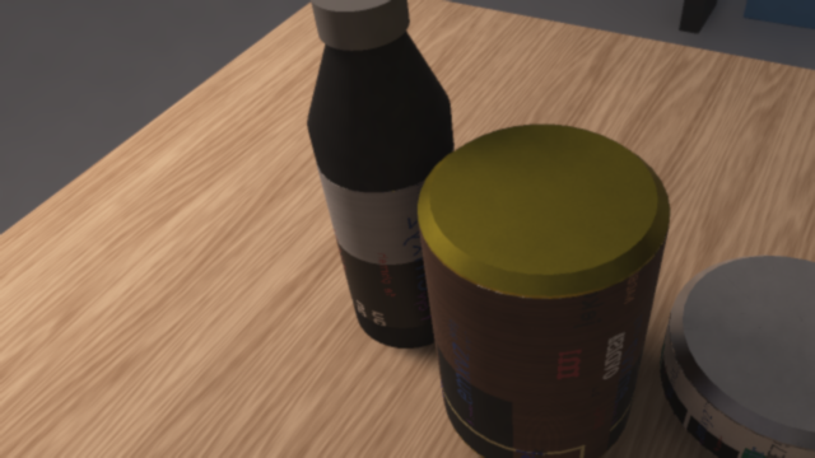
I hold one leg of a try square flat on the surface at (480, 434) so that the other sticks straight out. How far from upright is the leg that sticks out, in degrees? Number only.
90
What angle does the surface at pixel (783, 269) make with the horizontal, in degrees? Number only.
0
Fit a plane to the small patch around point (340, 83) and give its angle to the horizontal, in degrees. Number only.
67
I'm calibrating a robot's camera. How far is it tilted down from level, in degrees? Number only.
44
